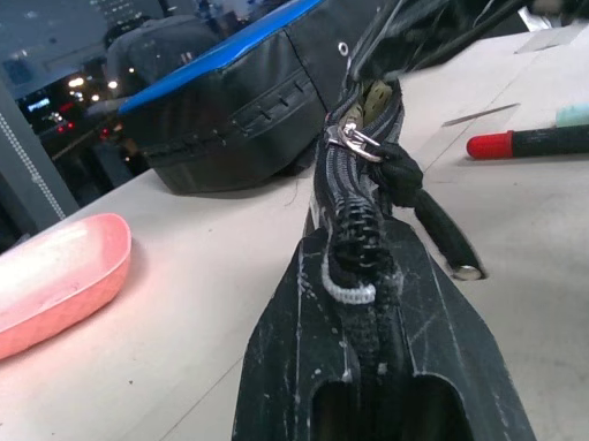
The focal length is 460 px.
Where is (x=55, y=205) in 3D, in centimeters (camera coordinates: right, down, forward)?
(-42.4, -2.7, 82.2)

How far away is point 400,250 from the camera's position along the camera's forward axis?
74 mm

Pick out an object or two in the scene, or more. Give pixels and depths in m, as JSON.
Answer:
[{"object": "red marker", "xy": [568, 138], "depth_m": 0.296}]

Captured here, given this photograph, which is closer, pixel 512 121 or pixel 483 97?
pixel 512 121

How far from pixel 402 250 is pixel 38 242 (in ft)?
1.374

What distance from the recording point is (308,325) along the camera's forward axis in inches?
2.53

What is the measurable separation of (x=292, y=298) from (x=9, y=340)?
0.329 m

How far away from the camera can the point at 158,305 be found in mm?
332

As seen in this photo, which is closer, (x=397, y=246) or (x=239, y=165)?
(x=397, y=246)

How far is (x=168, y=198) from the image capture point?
53.7 cm

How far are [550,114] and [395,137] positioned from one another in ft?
1.002

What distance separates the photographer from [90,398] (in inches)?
10.51

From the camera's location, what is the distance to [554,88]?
40.0cm

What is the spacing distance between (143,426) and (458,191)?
23.9 cm

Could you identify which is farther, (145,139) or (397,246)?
(145,139)

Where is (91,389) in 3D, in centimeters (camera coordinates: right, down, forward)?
(-12.0, 10.1, 27.4)

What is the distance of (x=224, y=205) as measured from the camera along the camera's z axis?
0.455 metres

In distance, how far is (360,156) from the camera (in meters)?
0.106
